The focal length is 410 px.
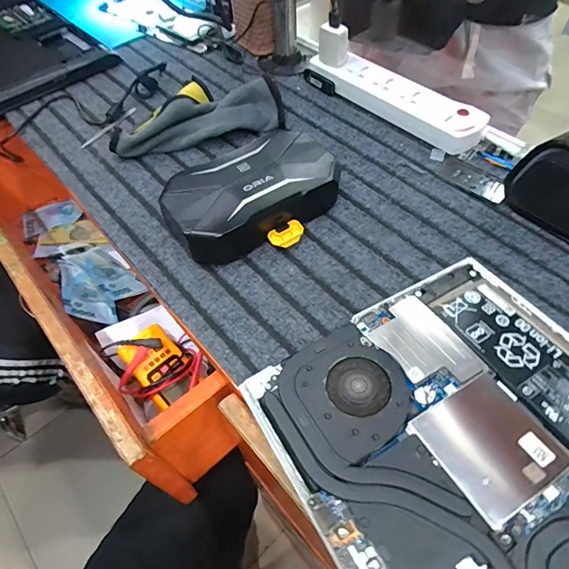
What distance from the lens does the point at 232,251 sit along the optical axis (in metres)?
0.42

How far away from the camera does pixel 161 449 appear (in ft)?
1.20

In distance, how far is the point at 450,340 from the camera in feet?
1.10

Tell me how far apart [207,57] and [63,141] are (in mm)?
281

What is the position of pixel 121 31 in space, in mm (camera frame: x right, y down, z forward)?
(-290, -450, 733)

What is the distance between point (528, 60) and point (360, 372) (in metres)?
0.81

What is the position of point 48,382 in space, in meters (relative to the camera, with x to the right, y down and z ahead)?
(-0.384, 0.160, 0.670)

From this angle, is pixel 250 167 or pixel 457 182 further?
pixel 457 182

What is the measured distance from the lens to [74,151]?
0.55m

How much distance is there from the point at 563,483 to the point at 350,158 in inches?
15.39

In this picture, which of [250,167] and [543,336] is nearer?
[543,336]

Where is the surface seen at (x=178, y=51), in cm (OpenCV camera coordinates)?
(-17.9, -39.6, 70.0)

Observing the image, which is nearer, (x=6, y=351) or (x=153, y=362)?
(x=153, y=362)

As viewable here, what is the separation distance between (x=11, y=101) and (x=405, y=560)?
74.0 cm

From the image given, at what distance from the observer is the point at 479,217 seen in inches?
17.69

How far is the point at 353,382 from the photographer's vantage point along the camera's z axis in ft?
1.05

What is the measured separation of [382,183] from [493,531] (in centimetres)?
35.9

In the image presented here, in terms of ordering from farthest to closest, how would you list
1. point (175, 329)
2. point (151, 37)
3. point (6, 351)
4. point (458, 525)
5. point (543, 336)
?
point (151, 37) → point (6, 351) → point (175, 329) → point (543, 336) → point (458, 525)

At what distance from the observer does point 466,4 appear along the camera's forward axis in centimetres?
67.8

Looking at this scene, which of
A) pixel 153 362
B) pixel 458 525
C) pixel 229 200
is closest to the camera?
pixel 458 525

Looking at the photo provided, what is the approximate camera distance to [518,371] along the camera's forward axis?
1.037 feet

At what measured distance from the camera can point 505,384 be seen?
12.21 inches

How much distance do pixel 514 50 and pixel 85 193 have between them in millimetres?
802
